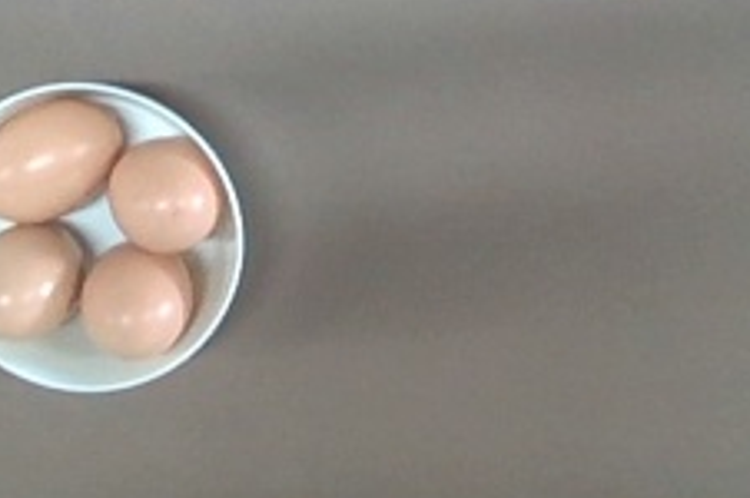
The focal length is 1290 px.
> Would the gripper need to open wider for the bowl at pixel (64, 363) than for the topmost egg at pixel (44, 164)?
yes
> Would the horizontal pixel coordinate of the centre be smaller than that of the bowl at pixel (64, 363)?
no
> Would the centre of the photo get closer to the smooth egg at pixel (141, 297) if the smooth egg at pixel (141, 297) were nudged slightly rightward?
yes
